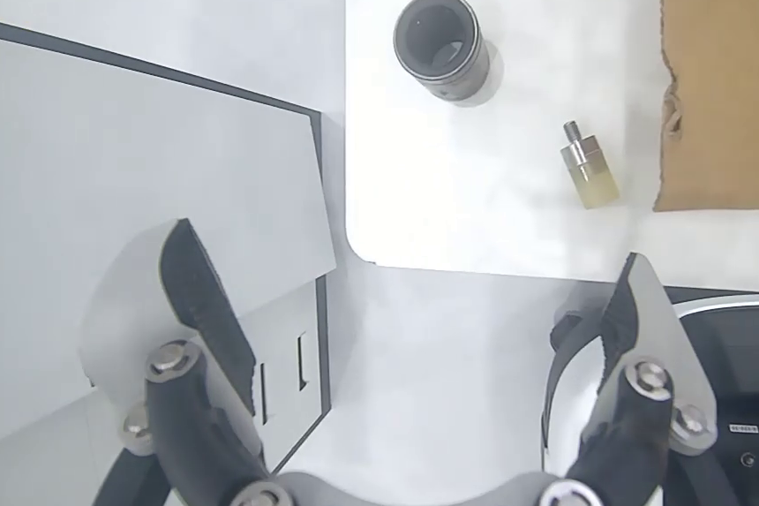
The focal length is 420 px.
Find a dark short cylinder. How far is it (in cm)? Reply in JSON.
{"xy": [439, 39], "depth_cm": 27.2}
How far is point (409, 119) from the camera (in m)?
0.33
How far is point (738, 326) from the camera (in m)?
0.64
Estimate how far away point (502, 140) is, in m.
0.31
